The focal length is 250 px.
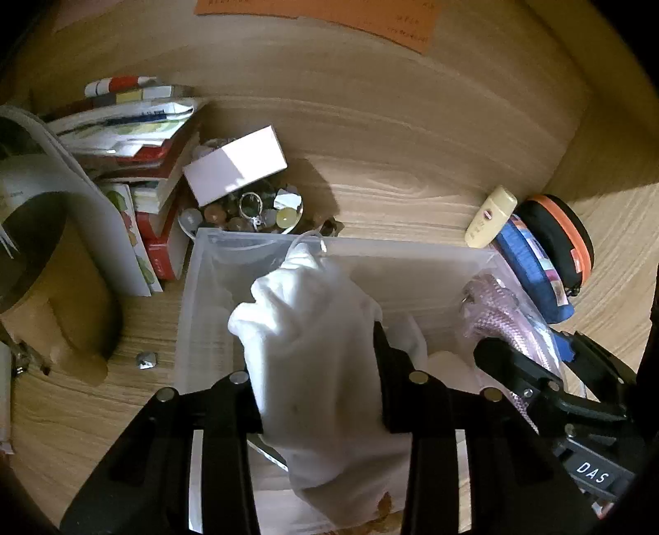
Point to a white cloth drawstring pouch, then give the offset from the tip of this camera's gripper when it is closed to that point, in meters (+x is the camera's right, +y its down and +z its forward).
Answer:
(317,371), offset (-0.004, 0.002, -0.047)

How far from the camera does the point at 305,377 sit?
8.1 cm

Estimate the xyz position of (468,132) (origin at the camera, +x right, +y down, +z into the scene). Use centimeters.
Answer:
(16.1, -15.7, 23.3)

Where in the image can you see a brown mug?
(53, 296)

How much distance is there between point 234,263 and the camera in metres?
0.163

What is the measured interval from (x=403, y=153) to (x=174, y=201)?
0.231 meters

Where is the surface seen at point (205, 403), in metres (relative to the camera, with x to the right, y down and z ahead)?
(-0.043, 0.048, 0.071)

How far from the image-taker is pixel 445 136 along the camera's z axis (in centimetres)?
23.7

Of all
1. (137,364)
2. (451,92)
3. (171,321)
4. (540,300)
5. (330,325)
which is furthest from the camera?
(540,300)

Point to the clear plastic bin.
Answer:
(197, 288)

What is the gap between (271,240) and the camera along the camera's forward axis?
0.153 meters

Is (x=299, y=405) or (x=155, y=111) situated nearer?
(x=299, y=405)

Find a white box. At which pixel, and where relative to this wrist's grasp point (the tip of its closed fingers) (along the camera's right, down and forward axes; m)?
(234, 165), offset (-0.065, -0.105, 0.026)

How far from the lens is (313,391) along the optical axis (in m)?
0.078

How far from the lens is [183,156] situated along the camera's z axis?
152 mm

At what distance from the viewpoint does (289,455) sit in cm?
6.8

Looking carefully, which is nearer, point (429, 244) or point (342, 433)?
point (342, 433)

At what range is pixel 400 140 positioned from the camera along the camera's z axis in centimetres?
23.7

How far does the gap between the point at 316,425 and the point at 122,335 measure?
0.182m

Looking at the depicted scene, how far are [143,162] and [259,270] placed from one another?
0.107 m

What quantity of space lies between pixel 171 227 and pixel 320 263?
12.2 centimetres
